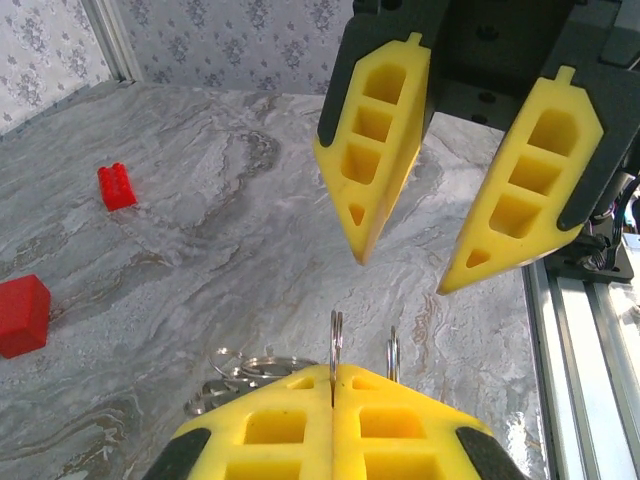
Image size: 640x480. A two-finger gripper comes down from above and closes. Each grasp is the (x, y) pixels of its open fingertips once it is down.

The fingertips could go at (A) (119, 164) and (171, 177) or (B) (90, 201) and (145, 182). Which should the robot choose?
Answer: B

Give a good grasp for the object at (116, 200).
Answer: [[94, 197], [141, 182]]

